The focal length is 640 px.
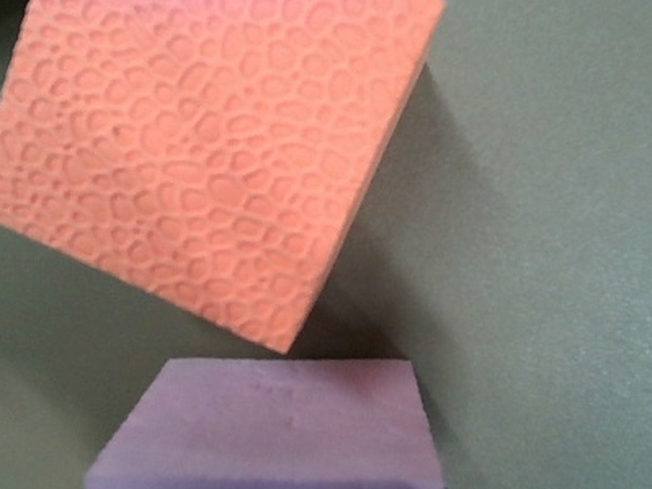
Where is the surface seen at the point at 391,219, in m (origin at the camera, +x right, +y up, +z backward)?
(0.016, 0.006, -0.158)

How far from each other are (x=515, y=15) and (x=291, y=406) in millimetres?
103

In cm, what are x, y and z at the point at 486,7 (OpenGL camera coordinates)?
(3.7, 5.5, -14.8)

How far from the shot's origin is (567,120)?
0.493 feet

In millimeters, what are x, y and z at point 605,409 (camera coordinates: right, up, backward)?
(71, -42, -161)

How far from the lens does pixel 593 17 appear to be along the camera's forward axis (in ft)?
0.480

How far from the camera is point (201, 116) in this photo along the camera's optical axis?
9.7cm

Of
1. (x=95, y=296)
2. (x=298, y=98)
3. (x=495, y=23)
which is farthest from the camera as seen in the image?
(x=95, y=296)

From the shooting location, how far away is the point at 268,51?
9.5cm

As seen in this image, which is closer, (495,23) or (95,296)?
(495,23)

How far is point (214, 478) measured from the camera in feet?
0.352

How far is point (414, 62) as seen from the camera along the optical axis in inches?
3.65

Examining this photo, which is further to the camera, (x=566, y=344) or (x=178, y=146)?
(x=566, y=344)

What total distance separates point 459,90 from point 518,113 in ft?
0.049

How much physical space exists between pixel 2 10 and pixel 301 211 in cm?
11.3

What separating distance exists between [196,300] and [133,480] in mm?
35

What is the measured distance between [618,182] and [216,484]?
11.4 cm

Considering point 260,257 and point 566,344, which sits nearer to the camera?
point 260,257

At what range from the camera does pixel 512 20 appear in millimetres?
148

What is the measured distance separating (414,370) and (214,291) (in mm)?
79

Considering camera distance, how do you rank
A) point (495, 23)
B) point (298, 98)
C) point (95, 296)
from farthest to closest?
point (95, 296)
point (495, 23)
point (298, 98)

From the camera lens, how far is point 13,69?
0.324ft

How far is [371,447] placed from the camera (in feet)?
0.385
